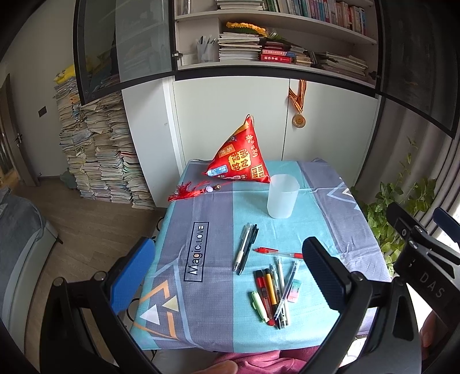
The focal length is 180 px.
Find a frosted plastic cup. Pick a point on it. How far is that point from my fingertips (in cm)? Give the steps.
Where the fingertips would meet: at (230, 233), depth: about 13.1 cm
Frosted plastic cup: at (285, 194), depth: about 38.8 cm
Ahead = object depth - fingertip depth = 38.8 - 13.1 = 25.7 cm
Right of the fingertips: about 12.3 cm
Down from the fingertips: about -2.1 cm
Straight-line distance = sqrt(ahead^2 + right^2 + down^2) = sqrt(25.7^2 + 12.3^2 + (-2.1)^2) = 28.6 cm
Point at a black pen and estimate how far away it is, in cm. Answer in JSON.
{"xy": [251, 240], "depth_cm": 39.3}
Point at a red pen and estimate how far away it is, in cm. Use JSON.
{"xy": [259, 274], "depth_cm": 32.6}
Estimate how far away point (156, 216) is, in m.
1.16
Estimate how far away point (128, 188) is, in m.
1.13
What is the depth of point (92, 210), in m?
1.17
